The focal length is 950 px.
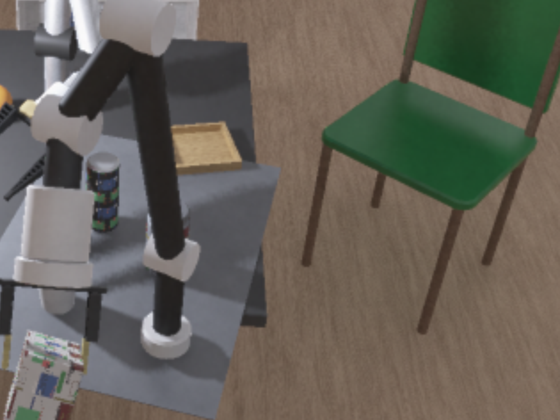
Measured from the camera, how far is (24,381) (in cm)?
92.8

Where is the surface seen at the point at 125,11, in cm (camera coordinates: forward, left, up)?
(91.8, 15.1, 19.5)

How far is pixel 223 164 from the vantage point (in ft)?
5.655

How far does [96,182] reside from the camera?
4.888 ft

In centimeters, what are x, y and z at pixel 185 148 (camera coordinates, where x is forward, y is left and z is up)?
(177.0, 17.5, 11.5)

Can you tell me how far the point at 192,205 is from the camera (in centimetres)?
164.6

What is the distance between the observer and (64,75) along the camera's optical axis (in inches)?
68.39

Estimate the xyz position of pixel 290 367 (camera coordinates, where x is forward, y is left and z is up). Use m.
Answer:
(2.502, -0.025, -0.406)

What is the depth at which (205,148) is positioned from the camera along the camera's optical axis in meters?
1.777

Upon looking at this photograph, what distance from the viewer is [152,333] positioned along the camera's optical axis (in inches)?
53.32

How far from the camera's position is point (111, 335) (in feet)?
4.552

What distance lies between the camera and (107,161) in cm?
149.4
